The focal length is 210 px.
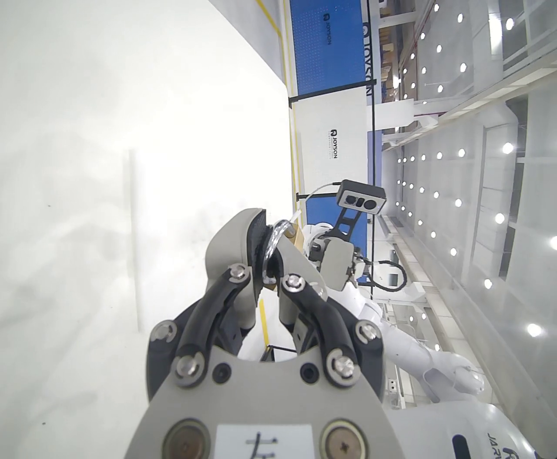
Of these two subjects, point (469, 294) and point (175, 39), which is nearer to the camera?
point (175, 39)

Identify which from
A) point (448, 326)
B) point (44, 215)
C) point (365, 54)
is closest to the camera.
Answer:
point (44, 215)

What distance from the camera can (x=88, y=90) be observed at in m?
0.16

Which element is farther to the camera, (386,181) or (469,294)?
(386,181)

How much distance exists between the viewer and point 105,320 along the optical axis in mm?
187

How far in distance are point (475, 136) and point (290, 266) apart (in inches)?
241.64

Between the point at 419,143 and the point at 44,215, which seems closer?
the point at 44,215

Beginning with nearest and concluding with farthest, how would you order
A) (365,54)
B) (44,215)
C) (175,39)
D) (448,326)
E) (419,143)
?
(44,215)
(175,39)
(365,54)
(448,326)
(419,143)

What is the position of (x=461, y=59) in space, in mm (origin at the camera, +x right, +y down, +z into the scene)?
(3745, -3345, 3661)

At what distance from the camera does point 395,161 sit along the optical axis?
6032 millimetres

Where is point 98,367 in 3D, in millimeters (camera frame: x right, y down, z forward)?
(-160, 129, 181)

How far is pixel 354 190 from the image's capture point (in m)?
0.30

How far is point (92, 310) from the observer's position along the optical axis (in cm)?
17.6

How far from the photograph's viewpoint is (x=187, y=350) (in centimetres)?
6.3

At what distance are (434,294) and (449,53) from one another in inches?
215.52

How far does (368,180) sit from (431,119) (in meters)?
3.36

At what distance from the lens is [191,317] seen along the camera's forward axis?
0.07m

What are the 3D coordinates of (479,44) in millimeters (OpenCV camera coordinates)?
(3710, -3288, 3164)

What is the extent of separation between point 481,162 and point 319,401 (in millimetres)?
6016

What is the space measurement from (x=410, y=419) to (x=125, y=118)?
0.68m

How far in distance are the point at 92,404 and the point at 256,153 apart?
0.48 m

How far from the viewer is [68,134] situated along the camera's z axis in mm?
153

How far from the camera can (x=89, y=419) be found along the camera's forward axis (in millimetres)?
171
